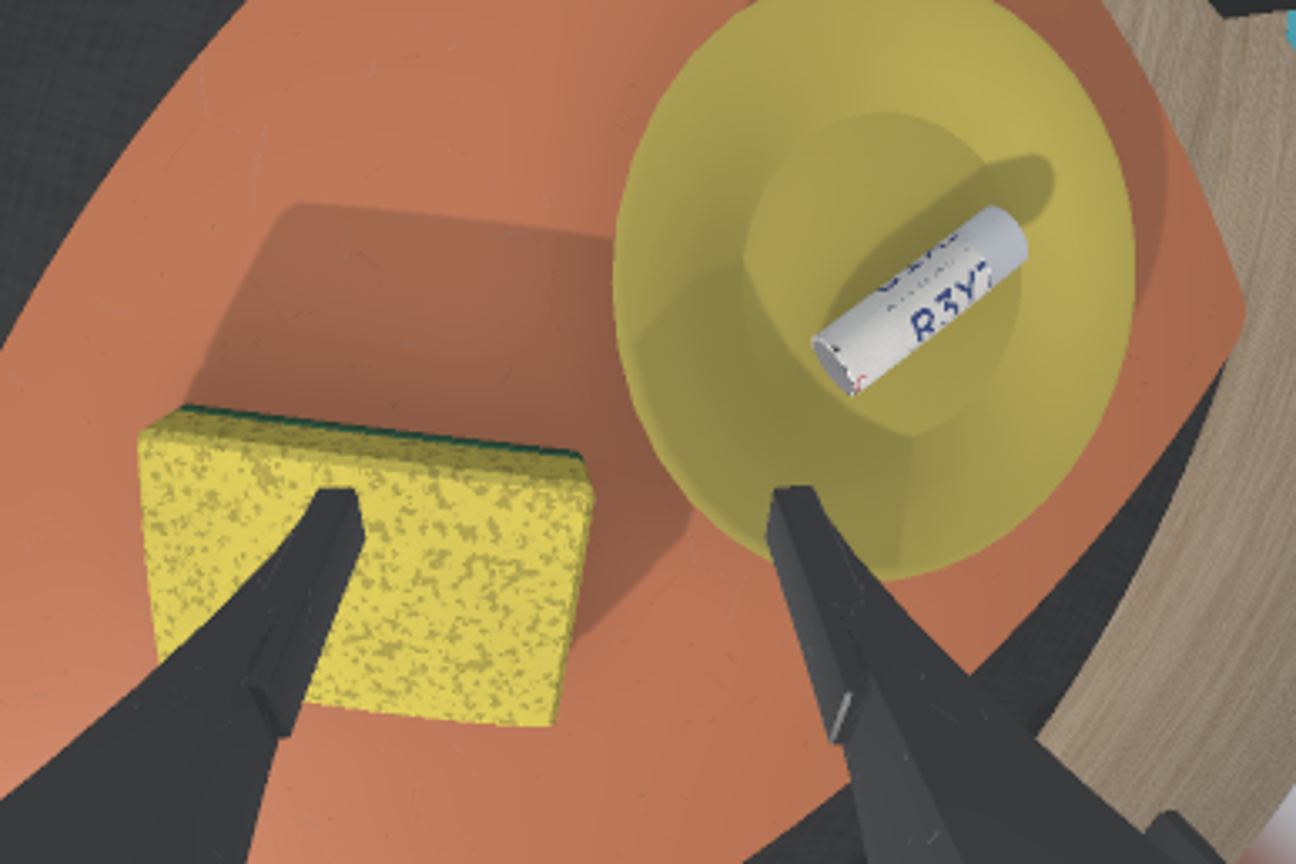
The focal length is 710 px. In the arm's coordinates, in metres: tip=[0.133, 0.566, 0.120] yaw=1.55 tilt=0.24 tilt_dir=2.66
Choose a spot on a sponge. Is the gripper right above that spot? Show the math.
Sponge: at (423, 577)
Going straight down, the gripper lands at: (539, 392)
Gap right in the image ≈ -0.029 m
Gap up in the image ≈ -0.038 m
Image right, in the arm's axes = (cos(yaw), sin(yaw)) = (cos(1.55), sin(1.55)) = (0.021, 1.000)
Image up, in the arm's axes = (-sin(yaw), cos(yaw)) = (-1.000, 0.021)
Move = gap right · image right + gap up · image up = -0.029 · (0.021, 1.000) + (-0.038) · (-1.000, 0.021) = (0.037, -0.030) m
New position = tip + move = (0.133, 0.566) + (0.037, -0.030) = (0.170, 0.536) m
Length of the move = √(0.037² + (-0.030)²) = 0.048 m
Lined up (within 0.02 m)? 0.048 ≥ 0.02, so no
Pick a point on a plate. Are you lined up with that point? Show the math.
Plate: at (835, 205)
Going straight down, the gripper lands at: (539, 392)
Gap right in the image ≈ 0.077 m
Gap up in the image ≈ 0.049 m
Image right, in the arm's axes = (cos(yaw), sin(yaw)) = (cos(1.55), sin(1.55)) = (0.021, 1.000)
Image up, in the arm's axes = (-sin(yaw), cos(yaw)) = (-1.000, 0.021)
Move = gap right · image right + gap up · image up = 0.077 · (0.021, 1.000) + 0.049 · (-1.000, 0.021) = (-0.047, 0.078) m
New position = tip + move = (0.133, 0.566) + (-0.047, 0.078) = (0.086, 0.644) m
Length of the move = √((-0.047)² + 0.078²) = 0.091 m
Lined up (within 0.02 m)? 0.091 ≥ 0.02, so no
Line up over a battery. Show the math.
Battery: at (919, 299)
Going straight down, the gripper lands at: (539, 392)
Gap right in the image ≈ 0.092 m
Gap up in the image ≈ 0.026 m
Image right, in the arm's axes = (cos(yaw), sin(yaw)) = (cos(1.55), sin(1.55)) = (0.021, 1.000)
Image up, in the arm's axes = (-sin(yaw), cos(yaw)) = (-1.000, 0.021)
Move = gap right · image right + gap up · image up = 0.092 · (0.021, 1.000) + 0.026 · (-1.000, 0.021) = (-0.024, 0.093) m
New position = tip + move = (0.133, 0.566) + (-0.024, 0.093) = (0.109, 0.659) m
Length of the move = √((-0.024)² + 0.093²) = 0.096 m
Lined up before moving (within 0.02 m)? 0.096 ≥ 0.02, so no
